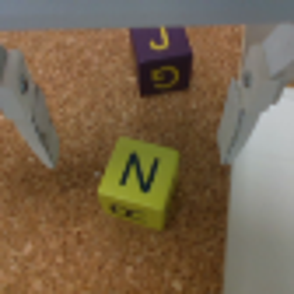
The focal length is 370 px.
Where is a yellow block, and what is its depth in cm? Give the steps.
Position in the image: (138, 183)
Endpoints: (106, 174), (171, 190)
Size in pixels = sqrt((171 - 106)^2 + (190 - 174)^2) = 67 px
Actual size ≈ 3.4 cm
Depth = focal length * actual size / size in pixels = 370 * 3.4 / 67 = 18.8 cm
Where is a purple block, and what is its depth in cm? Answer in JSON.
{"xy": [162, 68], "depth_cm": 23.3}
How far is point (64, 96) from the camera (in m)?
0.26
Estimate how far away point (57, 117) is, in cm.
24.8
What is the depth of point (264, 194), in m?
0.21
